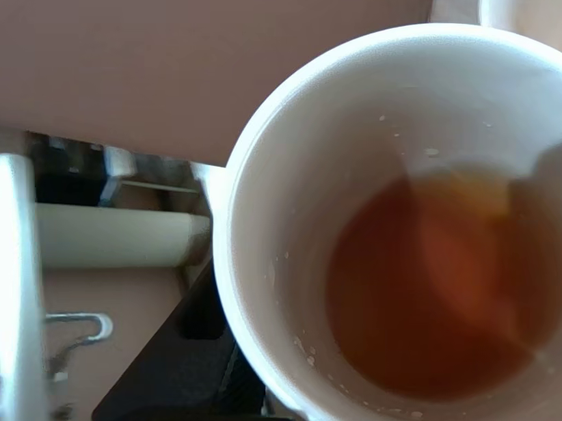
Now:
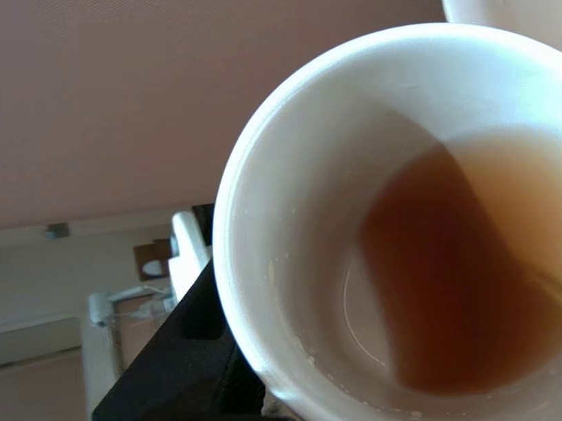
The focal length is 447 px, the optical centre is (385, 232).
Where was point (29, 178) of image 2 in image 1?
out of view
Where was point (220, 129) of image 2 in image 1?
[128, 60]
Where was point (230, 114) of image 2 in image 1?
[146, 48]
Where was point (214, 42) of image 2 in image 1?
out of view
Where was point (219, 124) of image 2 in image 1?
[128, 54]
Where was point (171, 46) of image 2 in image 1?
out of view
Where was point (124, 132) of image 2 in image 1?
out of view
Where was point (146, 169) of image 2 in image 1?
[8, 72]
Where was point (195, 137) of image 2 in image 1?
[92, 58]
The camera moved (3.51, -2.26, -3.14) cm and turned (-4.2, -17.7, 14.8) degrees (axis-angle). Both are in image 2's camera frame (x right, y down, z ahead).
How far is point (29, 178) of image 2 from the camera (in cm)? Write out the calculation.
Same point in image 1: out of view, so can't triangulate
Depth ≈ 36.3 cm
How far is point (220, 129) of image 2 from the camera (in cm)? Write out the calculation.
Same point in image 1: (128, 60)
Lens distortion: small
Corrected for the turn = (128, 60) rotated by (4.2, 17.7, -14.8) degrees = (249, 94)
Parallax in y = 94 - 129 = -35 px
Pixels from centre = 94 - 232 = -138 px
Depth = (focal length × move down - pixels from centre × move ahead) / parallax = (447 × (-2.26) - (-138) × (-3.14)) / (-35) = (-1010.22 - 433.32) / (-35) = -1443.54 / (-35) = 41.2 cm
